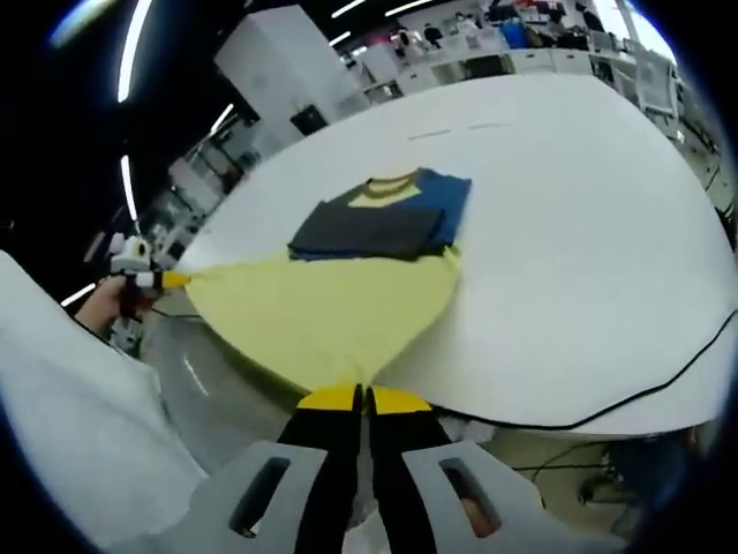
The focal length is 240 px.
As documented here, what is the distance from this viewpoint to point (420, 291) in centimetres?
24.7

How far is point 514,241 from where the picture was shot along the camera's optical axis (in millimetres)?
249

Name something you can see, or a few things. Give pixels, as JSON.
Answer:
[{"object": "black cable", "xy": [647, 392]}]

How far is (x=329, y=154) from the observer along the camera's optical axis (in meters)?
0.837

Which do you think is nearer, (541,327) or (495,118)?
(541,327)

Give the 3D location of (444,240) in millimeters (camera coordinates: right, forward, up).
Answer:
(99, 292, 46)

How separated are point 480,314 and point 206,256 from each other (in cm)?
109.2

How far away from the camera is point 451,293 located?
24.9 cm

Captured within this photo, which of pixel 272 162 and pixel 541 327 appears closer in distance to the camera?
pixel 541 327

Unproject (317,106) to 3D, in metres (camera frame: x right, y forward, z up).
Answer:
(-0.570, 2.399, 2.067)

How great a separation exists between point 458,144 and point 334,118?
2799 mm

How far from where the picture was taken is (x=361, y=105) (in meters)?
2.777

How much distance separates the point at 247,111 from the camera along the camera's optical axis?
273.6 cm

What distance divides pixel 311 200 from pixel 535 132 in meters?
0.571

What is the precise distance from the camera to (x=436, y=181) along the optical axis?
37.7cm

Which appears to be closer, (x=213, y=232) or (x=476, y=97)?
(x=476, y=97)

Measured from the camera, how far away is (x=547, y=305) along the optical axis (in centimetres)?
18.9

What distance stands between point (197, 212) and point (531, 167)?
22.383ft
